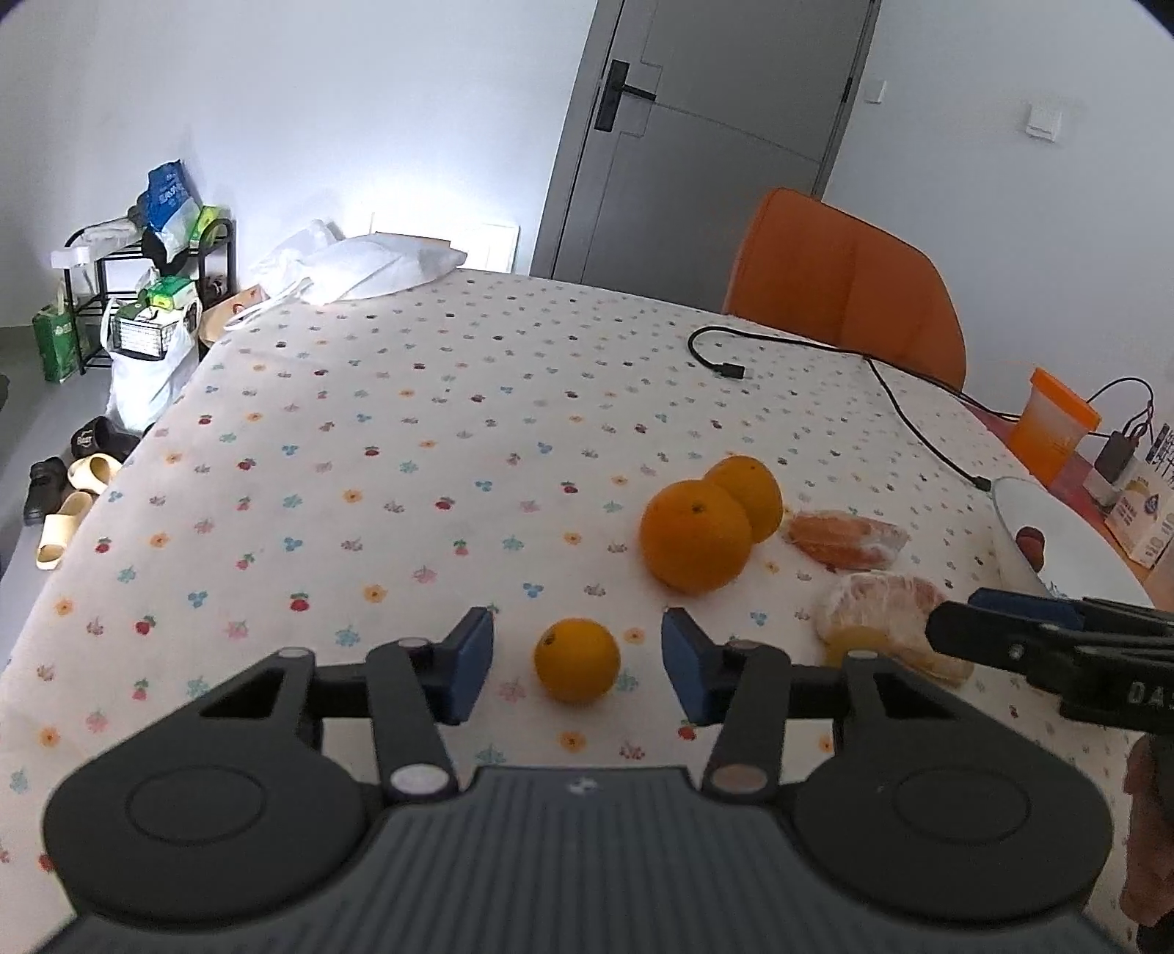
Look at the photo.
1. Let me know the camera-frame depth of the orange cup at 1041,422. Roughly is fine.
17 inches
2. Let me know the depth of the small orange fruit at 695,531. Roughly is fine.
7 inches
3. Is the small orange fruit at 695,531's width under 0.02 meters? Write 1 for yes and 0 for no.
0
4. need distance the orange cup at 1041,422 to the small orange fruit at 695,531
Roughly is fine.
21 inches
